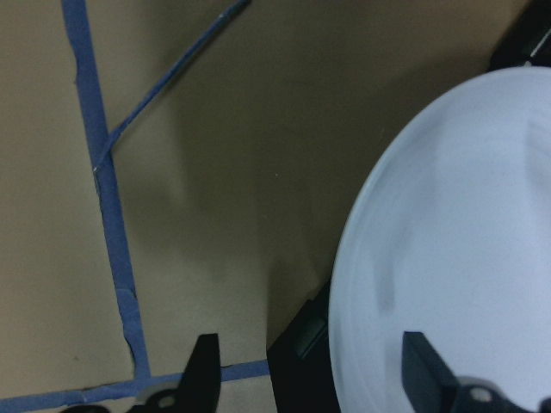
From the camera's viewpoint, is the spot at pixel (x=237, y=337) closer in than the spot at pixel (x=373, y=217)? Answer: No
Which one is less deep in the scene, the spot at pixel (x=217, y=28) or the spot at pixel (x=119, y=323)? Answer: The spot at pixel (x=217, y=28)
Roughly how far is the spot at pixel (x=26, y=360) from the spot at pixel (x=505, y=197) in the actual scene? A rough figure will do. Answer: 26 cm
